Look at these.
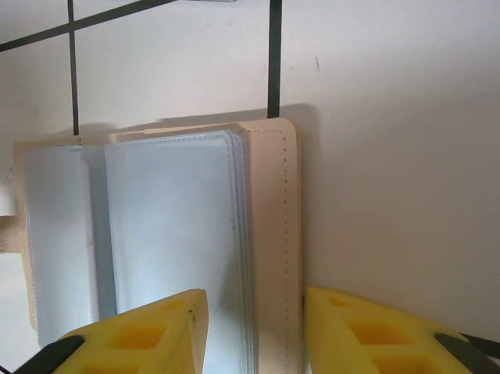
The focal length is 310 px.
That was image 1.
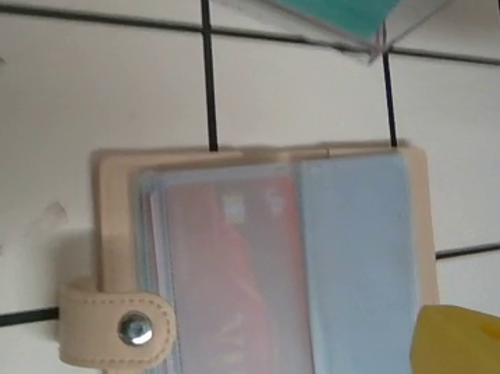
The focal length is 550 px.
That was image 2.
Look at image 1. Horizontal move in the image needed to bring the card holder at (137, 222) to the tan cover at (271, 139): right.
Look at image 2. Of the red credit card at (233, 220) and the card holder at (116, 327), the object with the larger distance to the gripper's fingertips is the red credit card.
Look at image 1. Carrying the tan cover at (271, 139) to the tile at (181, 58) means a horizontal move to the left in the frame.
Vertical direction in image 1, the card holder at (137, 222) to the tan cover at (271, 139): up.
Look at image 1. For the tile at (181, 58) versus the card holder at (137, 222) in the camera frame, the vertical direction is up.
